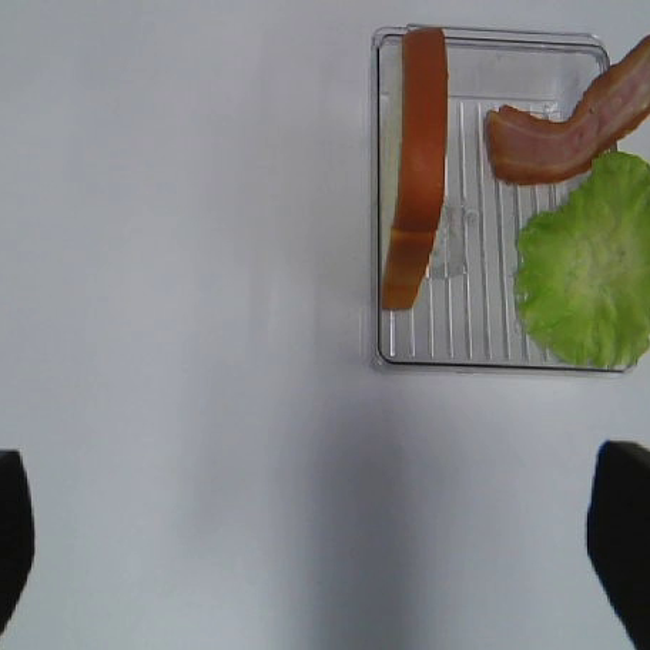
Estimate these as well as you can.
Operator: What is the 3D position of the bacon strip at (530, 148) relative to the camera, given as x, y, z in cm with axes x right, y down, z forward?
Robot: 13.5, -9.9, 43.2
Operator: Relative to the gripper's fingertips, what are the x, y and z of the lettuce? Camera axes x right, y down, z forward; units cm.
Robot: 15.9, -6.1, 27.2
